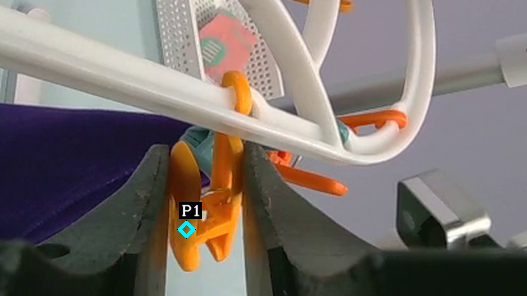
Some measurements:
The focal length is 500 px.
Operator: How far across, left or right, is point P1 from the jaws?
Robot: 0.3 cm to the left
